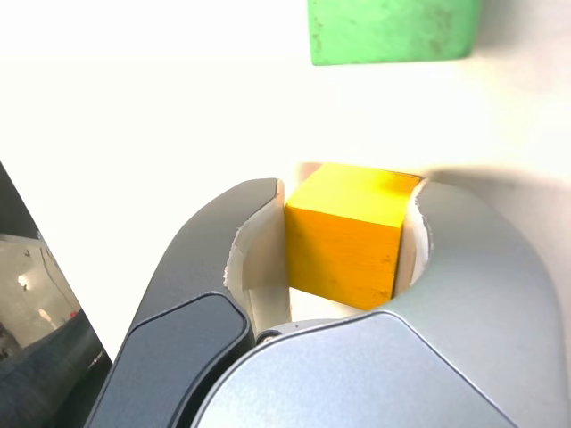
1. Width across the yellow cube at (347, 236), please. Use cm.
About 3.6 centimetres.
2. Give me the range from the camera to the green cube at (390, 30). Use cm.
About 8.3 centimetres.
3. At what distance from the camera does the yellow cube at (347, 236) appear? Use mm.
About 104 millimetres.
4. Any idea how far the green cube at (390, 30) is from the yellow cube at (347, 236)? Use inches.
About 2.2 inches.
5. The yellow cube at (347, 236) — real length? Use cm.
About 5.0 centimetres.
